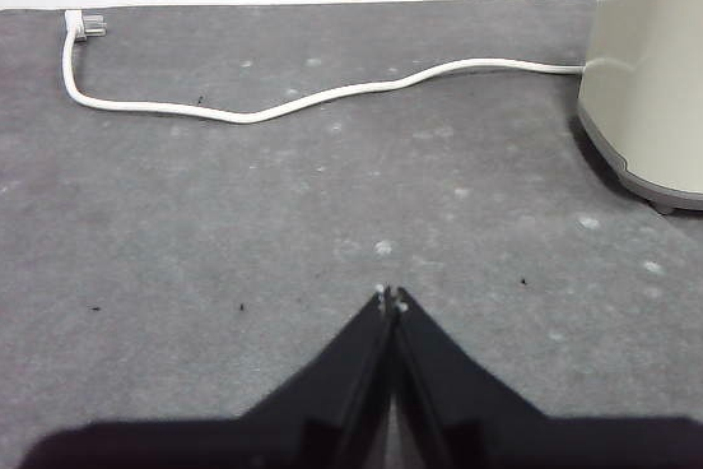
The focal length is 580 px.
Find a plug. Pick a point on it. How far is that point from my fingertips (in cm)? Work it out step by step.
Where the fingertips would meet: at (391, 307), depth ≈ 13.3 cm
Plug: at (85, 27), depth ≈ 62.1 cm
Forward = object depth − fingertip depth = 62.1 − 13.3 = 48.8 cm
Right of the fingertips ≈ -32.6 cm
Down from the fingertips ≈ -20.1 cm
Straight-line distance = √(forward² + right² + down²) = √(48.8² + (-32.6)² + (-20.1)²) = 62.0 cm
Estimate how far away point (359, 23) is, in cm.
66.3
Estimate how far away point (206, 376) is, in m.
0.26
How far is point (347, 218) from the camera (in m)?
0.36
